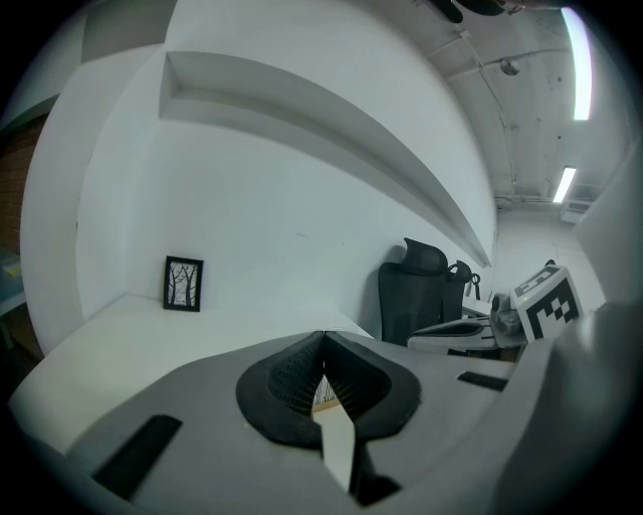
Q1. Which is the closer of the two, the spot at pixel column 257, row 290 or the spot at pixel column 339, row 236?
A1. spot at pixel column 257, row 290

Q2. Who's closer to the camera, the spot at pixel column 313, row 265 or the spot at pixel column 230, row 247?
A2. spot at pixel column 230, row 247

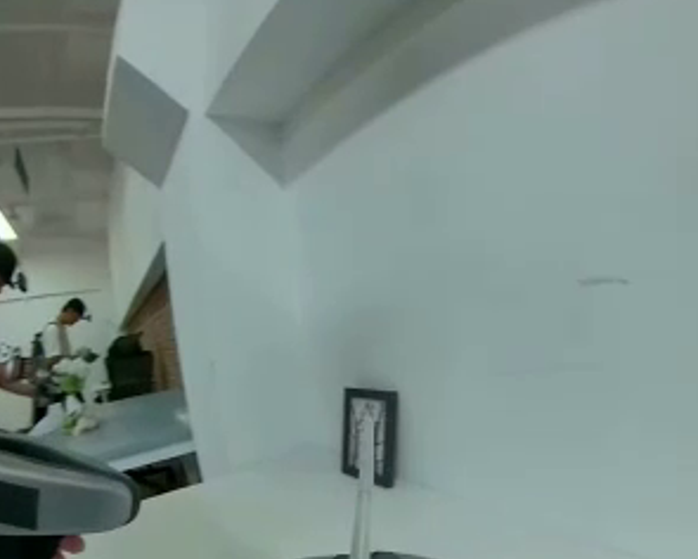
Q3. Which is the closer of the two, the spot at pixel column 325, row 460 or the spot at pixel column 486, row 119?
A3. spot at pixel column 486, row 119

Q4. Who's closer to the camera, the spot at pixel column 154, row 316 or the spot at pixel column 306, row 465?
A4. spot at pixel column 306, row 465

